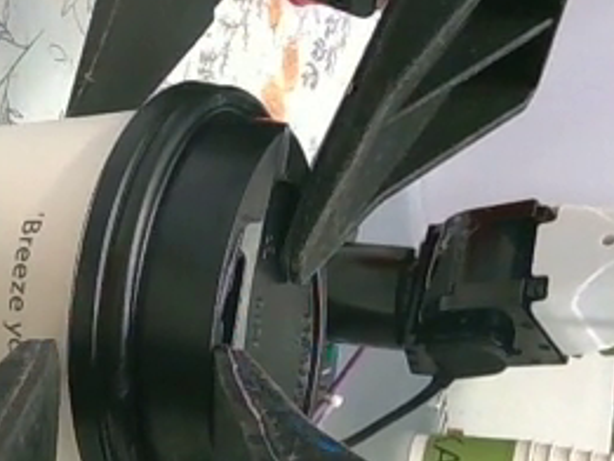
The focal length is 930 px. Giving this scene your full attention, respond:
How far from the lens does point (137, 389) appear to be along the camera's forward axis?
0.476 ft

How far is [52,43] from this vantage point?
306 millimetres

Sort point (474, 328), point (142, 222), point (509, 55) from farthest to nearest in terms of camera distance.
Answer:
point (474, 328) → point (509, 55) → point (142, 222)

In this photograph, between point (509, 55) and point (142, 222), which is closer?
point (142, 222)

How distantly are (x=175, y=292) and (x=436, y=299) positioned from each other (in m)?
0.382

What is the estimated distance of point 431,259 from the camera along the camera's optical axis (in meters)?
0.538

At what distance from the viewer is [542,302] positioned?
0.486 meters

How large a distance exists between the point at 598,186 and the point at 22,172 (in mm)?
713

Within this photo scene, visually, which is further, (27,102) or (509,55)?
(27,102)

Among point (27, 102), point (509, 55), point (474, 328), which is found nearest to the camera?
point (509, 55)

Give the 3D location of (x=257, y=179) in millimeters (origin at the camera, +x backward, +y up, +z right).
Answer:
(-160, 9, -9)

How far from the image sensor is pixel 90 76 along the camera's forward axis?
20.1 centimetres

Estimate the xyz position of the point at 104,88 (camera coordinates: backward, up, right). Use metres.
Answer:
(-0.208, 0.033, -0.046)

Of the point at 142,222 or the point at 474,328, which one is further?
the point at 474,328

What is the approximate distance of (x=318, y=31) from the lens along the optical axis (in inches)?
22.71

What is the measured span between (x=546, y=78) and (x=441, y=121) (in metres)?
0.583

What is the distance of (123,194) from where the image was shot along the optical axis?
5.88 inches

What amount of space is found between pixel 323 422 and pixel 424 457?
32.6cm

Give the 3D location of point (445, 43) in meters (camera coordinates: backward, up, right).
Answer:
(-0.186, 0.036, 0.026)

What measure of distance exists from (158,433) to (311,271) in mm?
59

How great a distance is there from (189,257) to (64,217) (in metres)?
0.024

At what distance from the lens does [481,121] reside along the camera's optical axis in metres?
0.226

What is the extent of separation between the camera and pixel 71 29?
31.6cm
